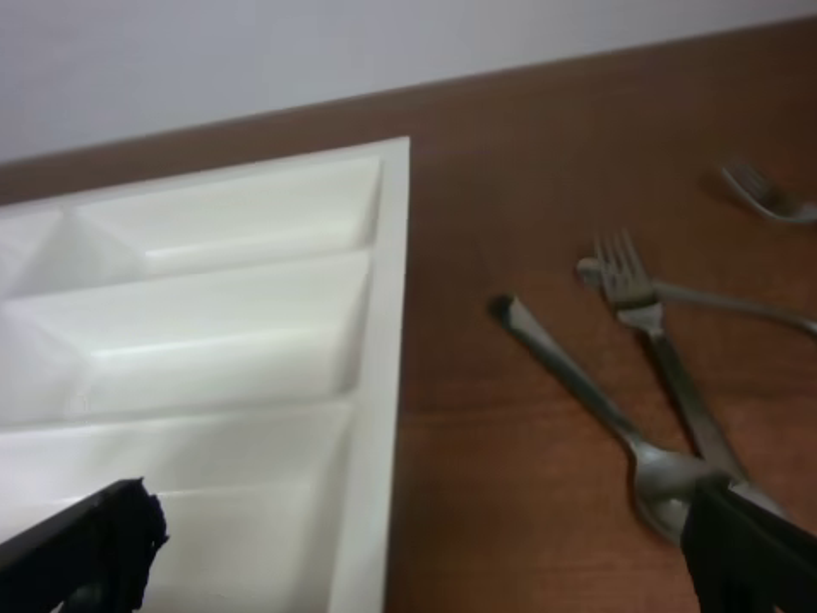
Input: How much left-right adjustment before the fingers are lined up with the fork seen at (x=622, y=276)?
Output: 12.2 cm to the right.
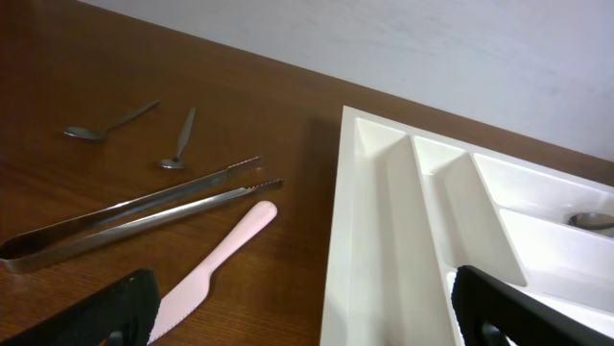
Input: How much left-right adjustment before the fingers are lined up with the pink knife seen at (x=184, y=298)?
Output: 8.8 cm to the left.
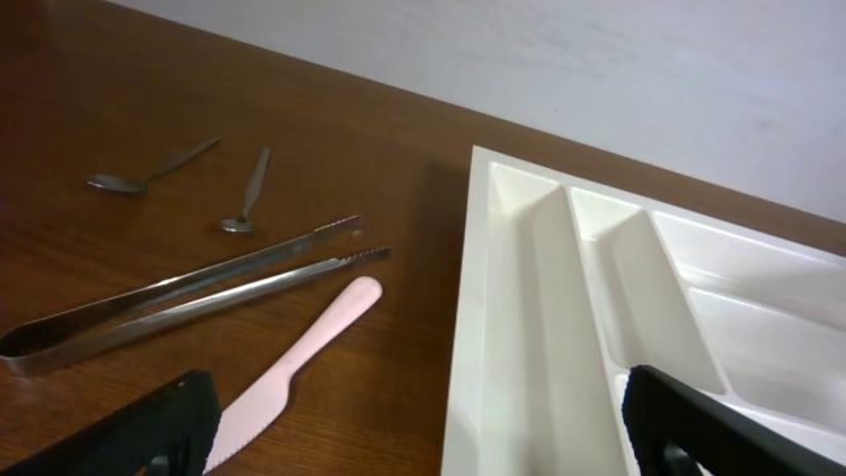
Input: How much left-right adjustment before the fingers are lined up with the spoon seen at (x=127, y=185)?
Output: 22.7 cm to the left.
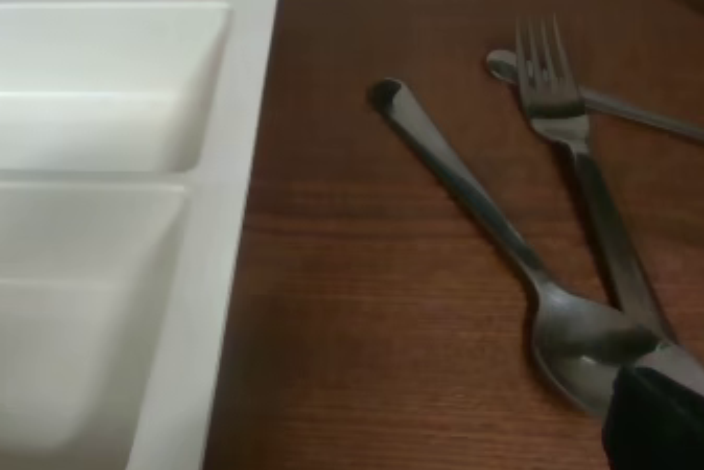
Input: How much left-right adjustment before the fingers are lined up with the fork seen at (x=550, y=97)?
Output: 12.1 cm to the right.
